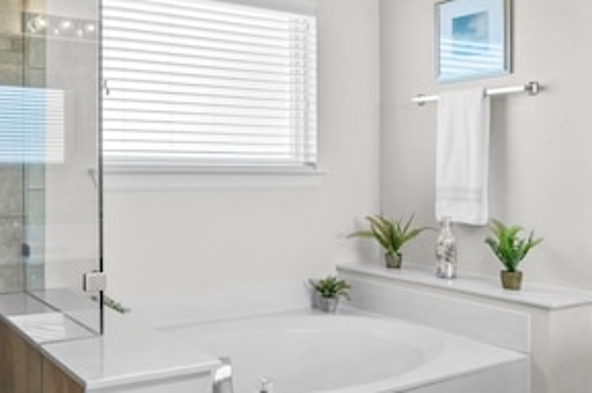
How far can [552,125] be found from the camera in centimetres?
309

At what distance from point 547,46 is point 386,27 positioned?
0.89 metres

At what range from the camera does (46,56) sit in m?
1.78

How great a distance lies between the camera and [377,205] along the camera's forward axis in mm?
3730

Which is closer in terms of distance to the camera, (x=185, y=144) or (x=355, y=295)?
(x=185, y=144)

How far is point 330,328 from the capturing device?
10.2ft

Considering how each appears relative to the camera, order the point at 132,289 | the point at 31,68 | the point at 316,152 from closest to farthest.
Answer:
the point at 31,68 → the point at 132,289 → the point at 316,152

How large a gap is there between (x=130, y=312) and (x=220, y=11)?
1.42 metres

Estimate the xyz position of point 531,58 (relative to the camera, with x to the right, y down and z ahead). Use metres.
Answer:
(1.00, -0.61, 3.13)

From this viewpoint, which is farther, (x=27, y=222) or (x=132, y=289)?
(x=132, y=289)

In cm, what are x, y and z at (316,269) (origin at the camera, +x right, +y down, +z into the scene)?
(8, 36, 347)

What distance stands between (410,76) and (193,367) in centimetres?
231

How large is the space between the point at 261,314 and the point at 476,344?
94 cm

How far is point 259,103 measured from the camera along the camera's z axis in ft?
10.5

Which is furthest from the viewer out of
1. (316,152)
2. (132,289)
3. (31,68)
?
(316,152)

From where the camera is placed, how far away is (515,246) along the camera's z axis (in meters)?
3.08

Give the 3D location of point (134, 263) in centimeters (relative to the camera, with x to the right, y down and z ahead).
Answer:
(-70, 29, 280)

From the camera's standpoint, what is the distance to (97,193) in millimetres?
1856

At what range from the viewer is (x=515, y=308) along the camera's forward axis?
2876 mm

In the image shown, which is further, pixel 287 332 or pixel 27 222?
pixel 287 332

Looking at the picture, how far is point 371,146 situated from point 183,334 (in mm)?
1514

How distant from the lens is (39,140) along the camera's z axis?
1803mm

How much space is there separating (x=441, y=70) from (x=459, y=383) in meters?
1.58
